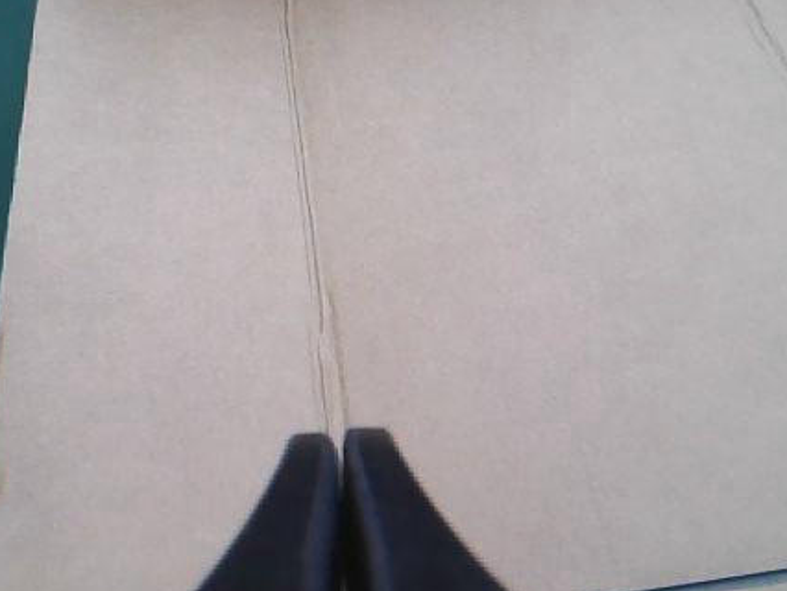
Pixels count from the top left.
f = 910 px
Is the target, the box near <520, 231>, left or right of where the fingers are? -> right
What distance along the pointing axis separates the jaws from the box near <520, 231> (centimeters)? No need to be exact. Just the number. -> 18
